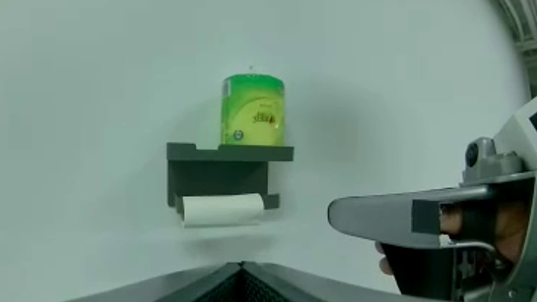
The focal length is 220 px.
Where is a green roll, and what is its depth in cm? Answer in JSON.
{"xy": [253, 112], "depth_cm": 27.7}
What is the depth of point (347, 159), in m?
0.43
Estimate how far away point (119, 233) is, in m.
0.30
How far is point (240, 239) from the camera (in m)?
0.36
